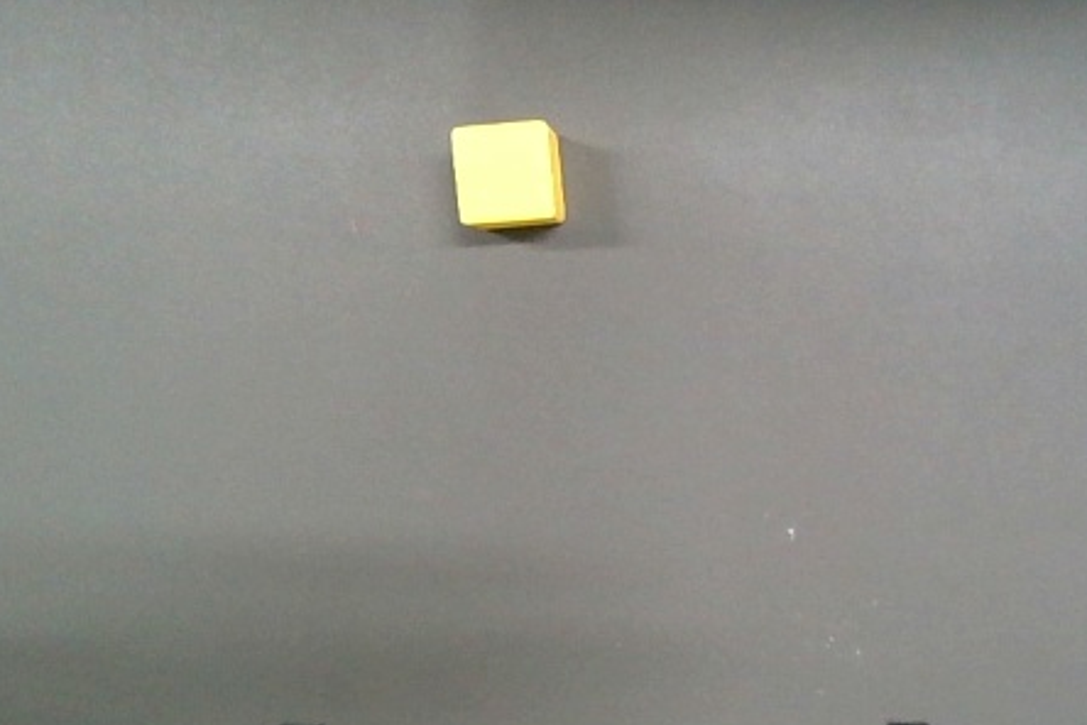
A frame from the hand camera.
[INFO] the yellow block near (505, 162) est. width: 5.4cm
[INFO] the yellow block near (505, 162) depth (from camera): 48.5cm
